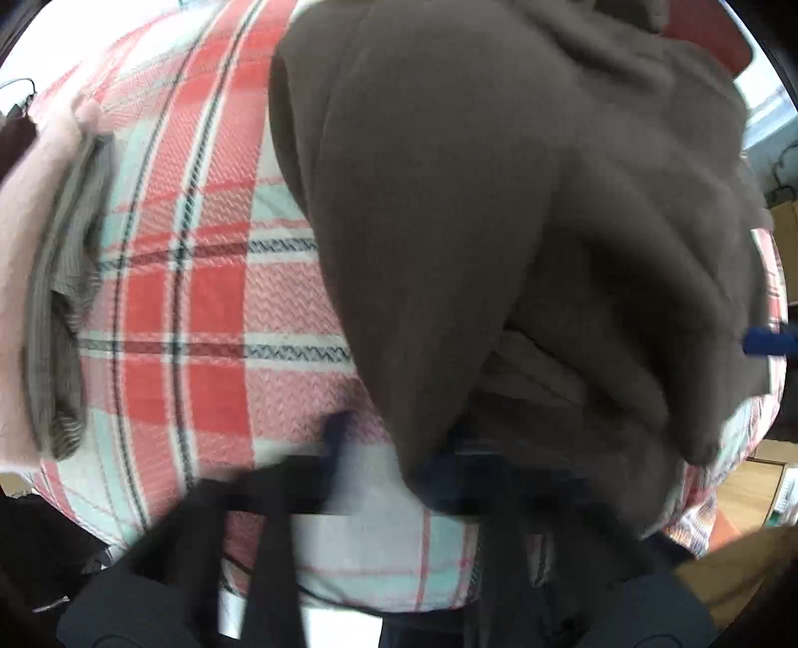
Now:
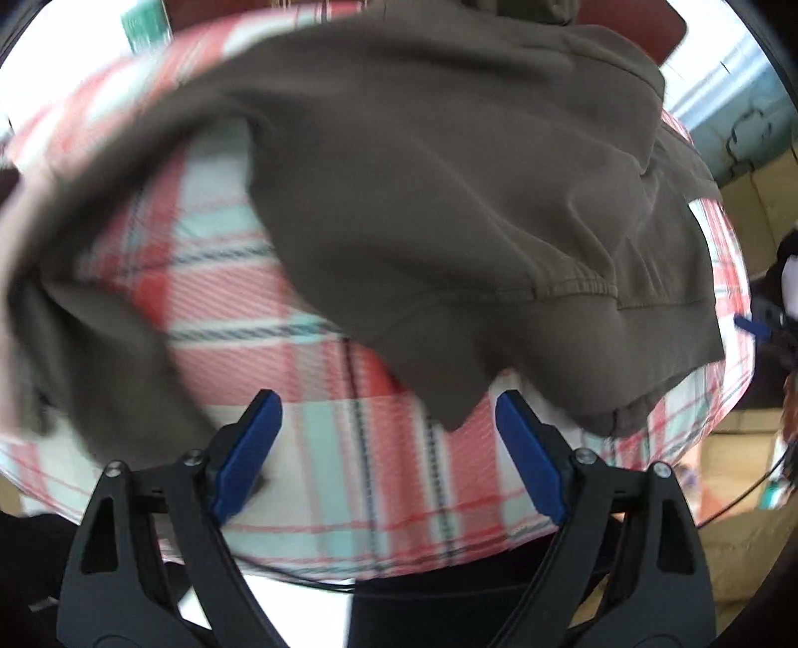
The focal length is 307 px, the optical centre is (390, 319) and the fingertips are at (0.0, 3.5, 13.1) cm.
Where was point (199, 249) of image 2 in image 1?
[292, 233]
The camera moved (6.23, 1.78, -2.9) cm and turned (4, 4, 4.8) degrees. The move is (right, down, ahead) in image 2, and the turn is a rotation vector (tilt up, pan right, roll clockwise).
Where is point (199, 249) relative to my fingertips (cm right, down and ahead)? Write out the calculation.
In image 1: (292, 233)
Lens distortion: too large to triangulate
Depth by eye ≈ 15.8 cm
Right of the camera ≈ -11.7 cm
Down from the camera ≈ -4.3 cm
Offset = (right, down, depth) − fingertips = (-11.7, -4.3, 15.8) − (0.0, 3.5, 13.1) = (-11.7, -7.8, 2.7) cm
If I closed now, would that point be between the fingertips? no
